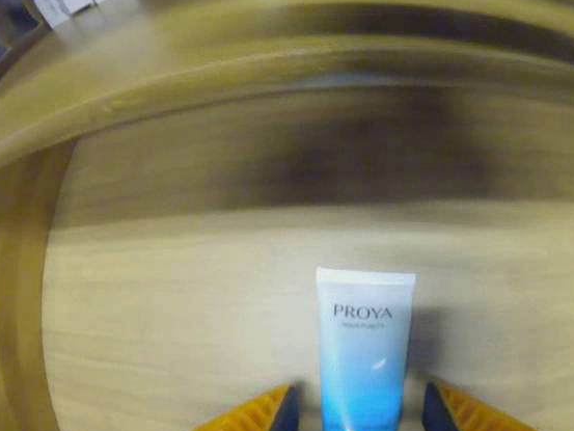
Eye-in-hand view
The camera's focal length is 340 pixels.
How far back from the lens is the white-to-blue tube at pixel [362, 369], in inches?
The depth is 4.1 inches.
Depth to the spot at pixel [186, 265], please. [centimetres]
About 19.0 centimetres.
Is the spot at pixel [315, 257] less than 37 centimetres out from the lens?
yes
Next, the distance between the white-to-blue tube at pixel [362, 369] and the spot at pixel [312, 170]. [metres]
That's roughly 0.133 metres.
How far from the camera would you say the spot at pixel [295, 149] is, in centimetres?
Roughly 20.8 centimetres from the viewpoint.
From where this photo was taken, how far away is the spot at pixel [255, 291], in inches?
The depth is 6.9 inches.
